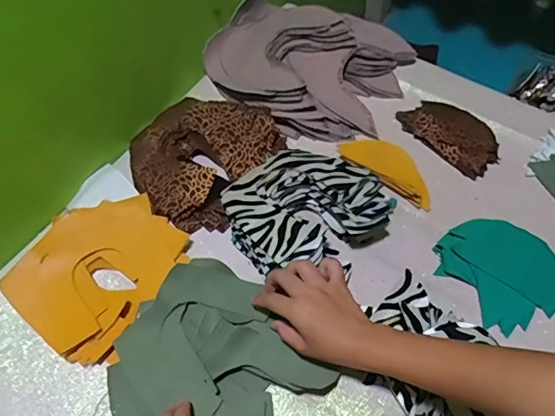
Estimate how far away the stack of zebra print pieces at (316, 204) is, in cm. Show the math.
Edge pixels: (231, 240), (377, 177)
True span ≈ 18.8 cm
Span in pixels = sqrt((377 - 231)^2 + (240 - 177)^2) = 159 px
Focal length ≈ 480 px
Distance from the camera = focal length * true span / span in pixels = 480 * 18.8 / 159 = 56.8 cm
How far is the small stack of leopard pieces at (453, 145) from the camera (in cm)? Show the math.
Edge pixels: (397, 111), (483, 175)
True span ≈ 14.6 cm
Span in pixels = sqrt((483 - 397)^2 + (175 - 111)^2) = 107 px
Distance from the camera = focal length * true span / span in pixels = 480 * 14.6 / 107 = 65.5 cm
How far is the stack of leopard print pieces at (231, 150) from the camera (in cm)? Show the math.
Edge pixels: (263, 109), (178, 228)
True span ≈ 19.2 cm
Span in pixels = sqrt((263 - 178)^2 + (228 - 109)^2) = 146 px
Distance from the camera = focal length * true span / span in pixels = 480 * 19.2 / 146 = 63.1 cm
